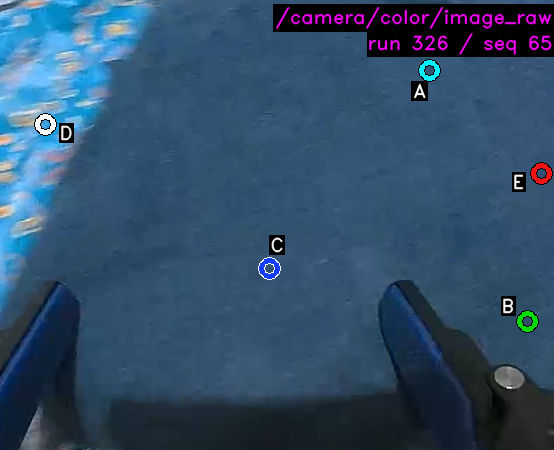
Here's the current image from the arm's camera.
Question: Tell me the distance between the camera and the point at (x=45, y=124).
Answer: 228 millimetres

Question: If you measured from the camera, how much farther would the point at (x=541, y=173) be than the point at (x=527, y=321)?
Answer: 22 millimetres

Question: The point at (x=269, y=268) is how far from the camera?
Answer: 135 millimetres

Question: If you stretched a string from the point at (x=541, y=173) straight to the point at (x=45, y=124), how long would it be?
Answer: 259 millimetres

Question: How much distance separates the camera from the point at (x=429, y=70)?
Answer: 171 millimetres

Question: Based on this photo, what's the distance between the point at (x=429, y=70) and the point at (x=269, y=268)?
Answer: 109 millimetres

